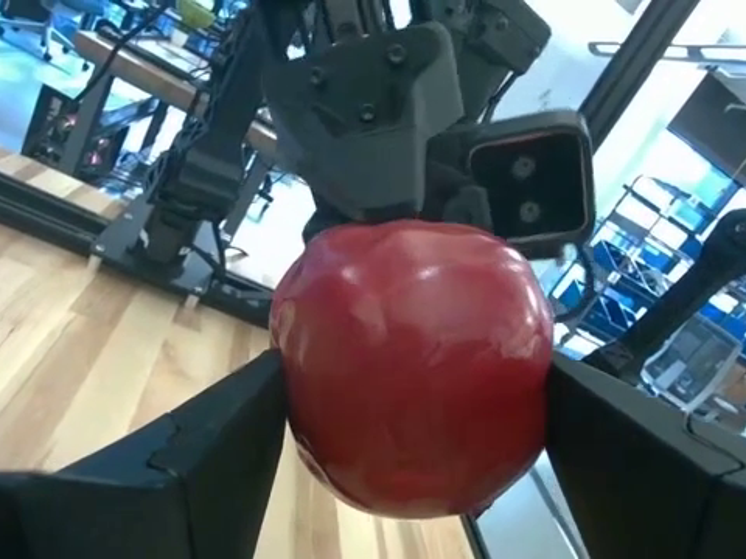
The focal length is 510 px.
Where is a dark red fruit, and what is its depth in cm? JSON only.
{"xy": [412, 319], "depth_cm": 8.9}
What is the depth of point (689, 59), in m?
3.97
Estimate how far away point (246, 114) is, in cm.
49.4
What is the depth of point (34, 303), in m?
0.45
